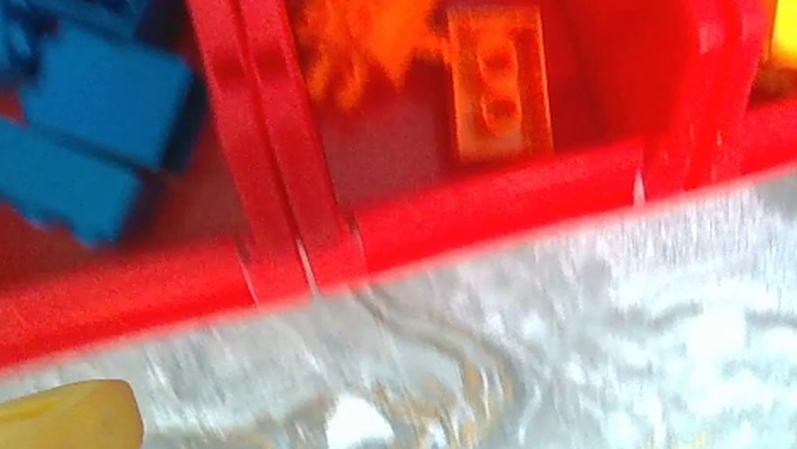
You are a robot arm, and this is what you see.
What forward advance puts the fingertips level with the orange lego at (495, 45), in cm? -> 15.1 cm
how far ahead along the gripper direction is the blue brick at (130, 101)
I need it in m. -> 0.111 m
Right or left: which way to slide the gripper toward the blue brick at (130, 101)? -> left
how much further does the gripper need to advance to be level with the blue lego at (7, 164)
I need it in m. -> 0.097 m
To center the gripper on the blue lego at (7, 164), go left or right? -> left
